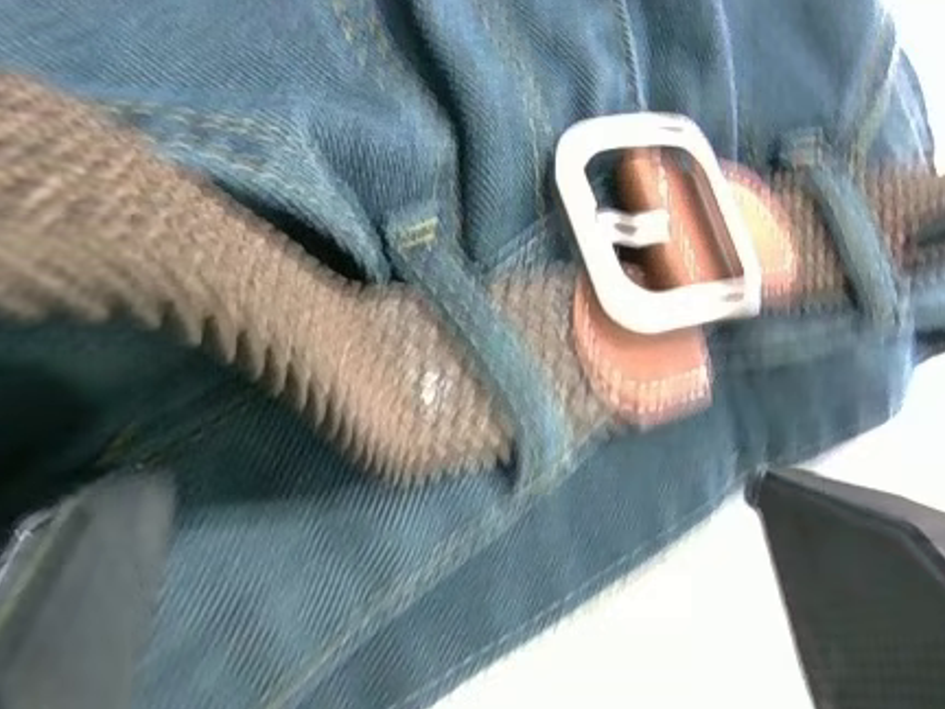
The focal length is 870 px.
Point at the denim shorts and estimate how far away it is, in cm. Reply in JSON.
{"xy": [355, 82], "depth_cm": 13.0}
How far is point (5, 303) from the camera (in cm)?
6.9
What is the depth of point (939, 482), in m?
0.28
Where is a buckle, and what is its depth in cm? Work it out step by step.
Location: (646, 311)
Edge pixels: (615, 117), (695, 325)
Size in the image = √((695 - 615)² + (325 - 117)²) = 223 px
True size ≈ 4.1 cm
Distance from the camera = focal length · true size / size in the image = 870 · 4.1 / 223 = 16.0 cm
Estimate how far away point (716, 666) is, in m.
0.20
